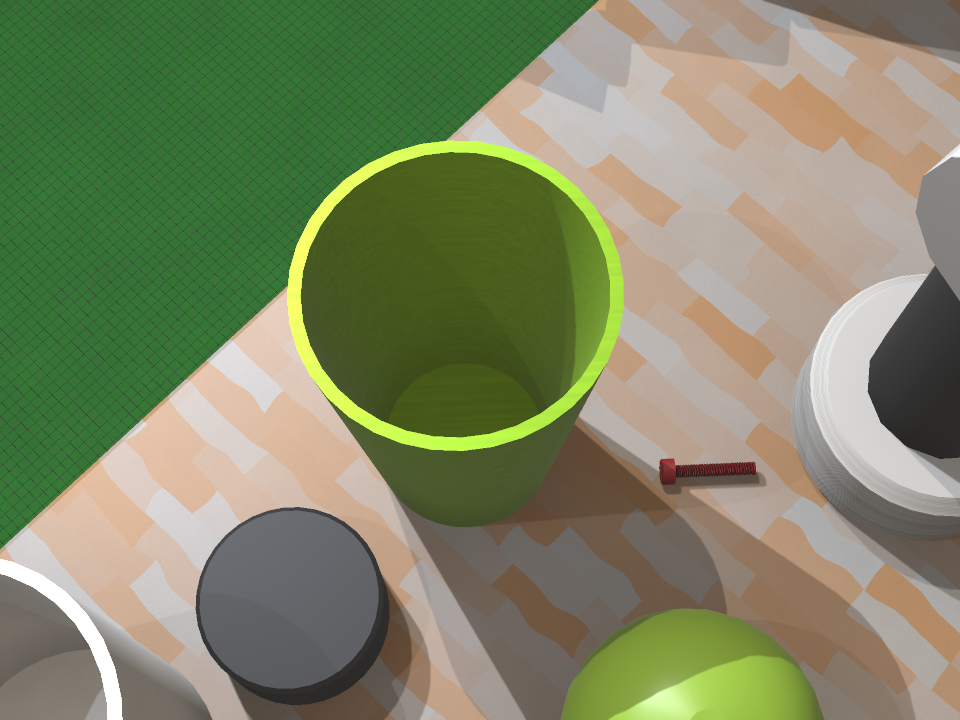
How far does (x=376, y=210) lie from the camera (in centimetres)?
33.8

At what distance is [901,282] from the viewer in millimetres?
402

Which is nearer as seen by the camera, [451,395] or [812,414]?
[812,414]

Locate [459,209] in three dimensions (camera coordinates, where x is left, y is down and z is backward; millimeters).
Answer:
(5, -37, -350)

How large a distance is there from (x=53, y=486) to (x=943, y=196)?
41.71 inches

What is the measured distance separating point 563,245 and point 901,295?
11.5 centimetres

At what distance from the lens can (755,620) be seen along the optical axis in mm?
403

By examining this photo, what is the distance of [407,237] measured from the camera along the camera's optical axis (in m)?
0.36

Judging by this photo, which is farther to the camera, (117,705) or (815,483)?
(815,483)

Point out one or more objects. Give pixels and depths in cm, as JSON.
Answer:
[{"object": "cylinder", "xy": [293, 605], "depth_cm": 38.0}, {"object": "cup", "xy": [457, 320], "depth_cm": 40.2}]

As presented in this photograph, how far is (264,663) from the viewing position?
37.5 centimetres

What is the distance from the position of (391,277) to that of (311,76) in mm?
1033

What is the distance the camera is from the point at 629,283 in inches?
17.31

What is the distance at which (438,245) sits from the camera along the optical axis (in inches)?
14.33

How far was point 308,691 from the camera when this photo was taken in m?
0.37

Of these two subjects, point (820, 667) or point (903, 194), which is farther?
point (903, 194)

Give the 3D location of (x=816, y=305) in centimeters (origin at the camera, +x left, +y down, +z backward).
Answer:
(-10.3, -1.7, -43.7)

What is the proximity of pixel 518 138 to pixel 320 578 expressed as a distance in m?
0.16
